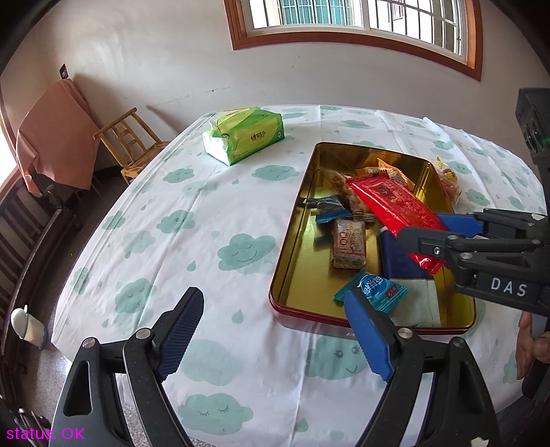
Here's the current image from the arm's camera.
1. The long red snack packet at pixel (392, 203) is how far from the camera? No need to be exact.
Approximately 15 centimeters.
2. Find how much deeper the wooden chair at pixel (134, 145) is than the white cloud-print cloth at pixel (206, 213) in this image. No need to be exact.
Approximately 94 centimeters.
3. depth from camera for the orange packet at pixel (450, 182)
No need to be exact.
Approximately 24 centimeters.
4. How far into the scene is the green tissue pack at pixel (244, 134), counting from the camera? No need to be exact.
Approximately 34 centimeters.
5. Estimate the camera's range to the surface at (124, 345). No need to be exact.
Approximately 6 centimeters.
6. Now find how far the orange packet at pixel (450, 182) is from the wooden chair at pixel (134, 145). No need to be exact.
Approximately 174 centimeters.
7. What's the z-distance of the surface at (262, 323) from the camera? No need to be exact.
Approximately 18 centimeters.
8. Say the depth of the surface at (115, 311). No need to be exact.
Approximately 19 centimeters.
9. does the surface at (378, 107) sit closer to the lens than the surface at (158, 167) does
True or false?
False.
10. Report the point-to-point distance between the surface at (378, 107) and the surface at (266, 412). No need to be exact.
Approximately 137 centimeters.
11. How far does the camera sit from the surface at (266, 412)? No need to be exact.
Approximately 13 centimeters.
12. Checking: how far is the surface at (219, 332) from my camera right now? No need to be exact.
Approximately 18 centimeters.
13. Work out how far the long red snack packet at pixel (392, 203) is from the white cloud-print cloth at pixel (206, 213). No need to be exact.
Approximately 23 centimeters.
